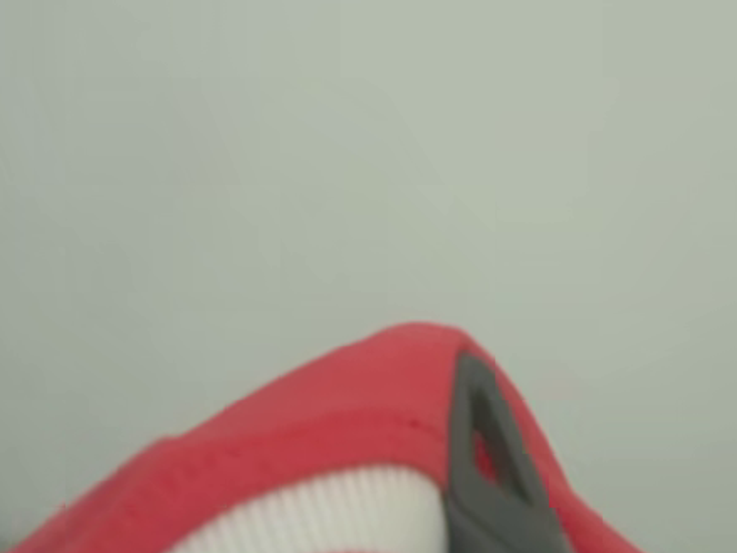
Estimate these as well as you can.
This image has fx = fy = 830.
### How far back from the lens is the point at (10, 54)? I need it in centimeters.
74.8

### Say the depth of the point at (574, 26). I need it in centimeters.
55.5

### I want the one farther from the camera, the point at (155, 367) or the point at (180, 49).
point at (155, 367)

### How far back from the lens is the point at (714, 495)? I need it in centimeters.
61.3

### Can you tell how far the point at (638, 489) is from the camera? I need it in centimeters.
63.6

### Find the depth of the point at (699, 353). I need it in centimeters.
58.6

